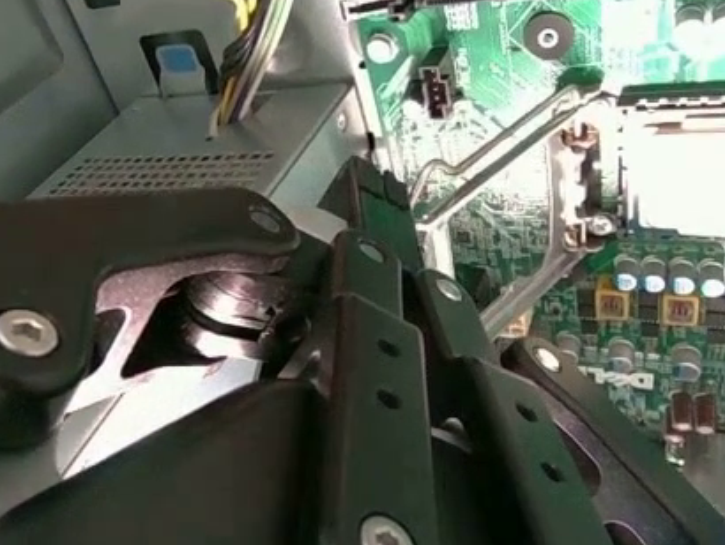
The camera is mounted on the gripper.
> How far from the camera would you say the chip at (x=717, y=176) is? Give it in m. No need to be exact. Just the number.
0.17
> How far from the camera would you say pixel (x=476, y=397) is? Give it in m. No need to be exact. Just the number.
0.10
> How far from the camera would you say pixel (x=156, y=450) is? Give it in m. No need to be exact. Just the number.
0.07
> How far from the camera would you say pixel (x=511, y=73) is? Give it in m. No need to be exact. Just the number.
0.18
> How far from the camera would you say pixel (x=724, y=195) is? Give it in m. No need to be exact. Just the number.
0.18
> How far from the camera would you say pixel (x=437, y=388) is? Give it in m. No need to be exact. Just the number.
0.11
